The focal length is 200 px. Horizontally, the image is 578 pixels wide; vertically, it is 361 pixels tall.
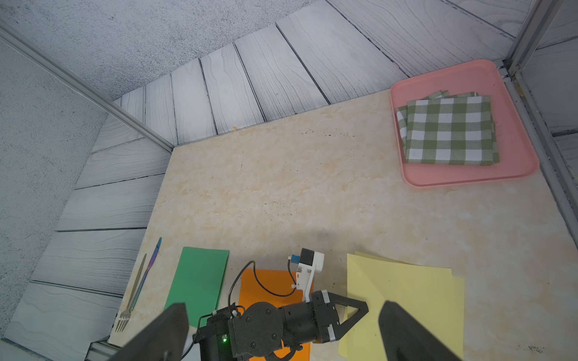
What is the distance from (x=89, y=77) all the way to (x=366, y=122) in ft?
2.888

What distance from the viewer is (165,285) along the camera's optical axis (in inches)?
24.44

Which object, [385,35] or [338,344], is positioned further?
[385,35]

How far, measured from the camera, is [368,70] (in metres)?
0.562

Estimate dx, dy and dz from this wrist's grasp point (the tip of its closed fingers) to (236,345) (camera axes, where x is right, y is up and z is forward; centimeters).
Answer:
(-6.8, -14.8, 18.3)

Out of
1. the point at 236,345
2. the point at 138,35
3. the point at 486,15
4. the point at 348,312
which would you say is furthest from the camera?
the point at 138,35

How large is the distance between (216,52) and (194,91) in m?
0.167

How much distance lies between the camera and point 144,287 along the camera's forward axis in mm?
652

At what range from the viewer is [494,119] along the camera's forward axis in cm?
42.7

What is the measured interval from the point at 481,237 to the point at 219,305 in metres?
0.587

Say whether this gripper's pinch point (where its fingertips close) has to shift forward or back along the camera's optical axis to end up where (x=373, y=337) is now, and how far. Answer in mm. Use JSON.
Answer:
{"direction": "forward", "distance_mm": 254}

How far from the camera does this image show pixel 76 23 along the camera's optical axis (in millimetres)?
520

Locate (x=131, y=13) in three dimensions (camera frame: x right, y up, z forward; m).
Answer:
(-0.379, 0.407, 0.500)

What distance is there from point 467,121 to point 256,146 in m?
0.557

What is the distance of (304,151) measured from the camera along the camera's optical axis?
0.606m

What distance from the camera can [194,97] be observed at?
709mm

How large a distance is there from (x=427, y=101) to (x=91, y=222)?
1046 millimetres

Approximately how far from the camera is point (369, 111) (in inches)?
22.40

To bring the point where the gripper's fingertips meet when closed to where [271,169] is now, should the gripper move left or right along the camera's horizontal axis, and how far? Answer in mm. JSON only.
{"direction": "left", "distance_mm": 42}

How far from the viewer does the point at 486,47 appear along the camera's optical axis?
1.548ft

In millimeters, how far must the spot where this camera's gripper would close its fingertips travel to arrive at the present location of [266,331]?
232

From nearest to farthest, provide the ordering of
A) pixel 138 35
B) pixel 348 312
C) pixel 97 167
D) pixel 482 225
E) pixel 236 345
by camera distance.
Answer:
1. pixel 236 345
2. pixel 348 312
3. pixel 482 225
4. pixel 138 35
5. pixel 97 167

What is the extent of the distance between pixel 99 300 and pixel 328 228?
2.548 ft

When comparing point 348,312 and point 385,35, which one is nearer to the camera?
point 348,312

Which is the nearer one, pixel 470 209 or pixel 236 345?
pixel 236 345

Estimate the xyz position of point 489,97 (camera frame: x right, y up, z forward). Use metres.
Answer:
(0.441, 0.188, 0.438)

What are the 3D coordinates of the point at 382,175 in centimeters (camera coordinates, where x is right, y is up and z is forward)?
(23.3, 3.3, 48.7)
